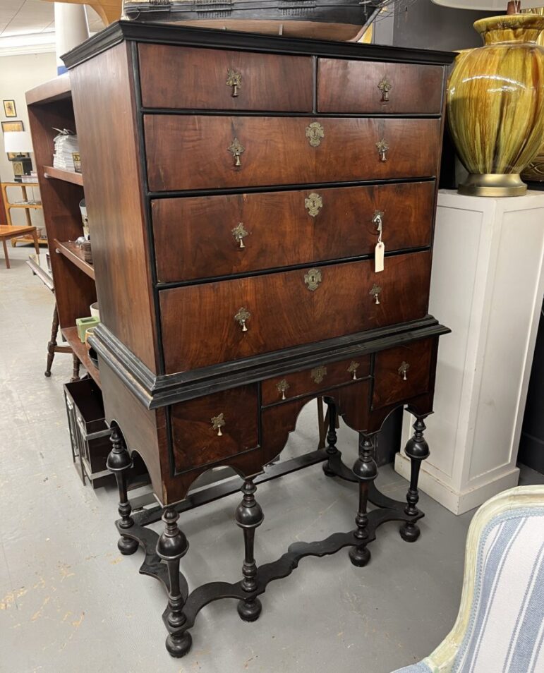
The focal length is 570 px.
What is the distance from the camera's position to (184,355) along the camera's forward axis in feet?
4.48

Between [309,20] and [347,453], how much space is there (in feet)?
6.08

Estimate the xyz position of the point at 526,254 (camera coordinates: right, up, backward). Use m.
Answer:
(0.88, 0.28, -1.95)

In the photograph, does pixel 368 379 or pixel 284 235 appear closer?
pixel 284 235

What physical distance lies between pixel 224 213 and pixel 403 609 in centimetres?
133

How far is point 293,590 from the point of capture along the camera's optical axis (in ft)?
6.04

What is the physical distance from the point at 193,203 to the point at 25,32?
23.3 feet

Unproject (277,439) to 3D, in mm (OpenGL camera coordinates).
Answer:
(16, -293, -1602)

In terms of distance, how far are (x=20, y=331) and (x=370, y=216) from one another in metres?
3.52

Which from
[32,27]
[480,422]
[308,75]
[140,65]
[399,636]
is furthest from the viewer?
[32,27]

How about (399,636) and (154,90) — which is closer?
(154,90)

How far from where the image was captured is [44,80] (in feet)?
24.3

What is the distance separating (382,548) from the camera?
202 cm

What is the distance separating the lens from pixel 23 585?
73.5 inches

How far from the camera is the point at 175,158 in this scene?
1.23 metres

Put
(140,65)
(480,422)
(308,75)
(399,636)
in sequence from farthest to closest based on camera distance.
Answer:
(480,422)
(399,636)
(308,75)
(140,65)

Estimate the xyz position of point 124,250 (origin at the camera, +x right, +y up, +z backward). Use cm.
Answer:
(-37, 21, -141)

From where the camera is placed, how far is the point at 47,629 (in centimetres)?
170

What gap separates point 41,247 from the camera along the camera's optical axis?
7.73 m

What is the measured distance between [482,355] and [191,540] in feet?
4.09

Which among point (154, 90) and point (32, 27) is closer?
point (154, 90)

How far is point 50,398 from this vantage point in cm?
320

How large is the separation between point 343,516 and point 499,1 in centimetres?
181
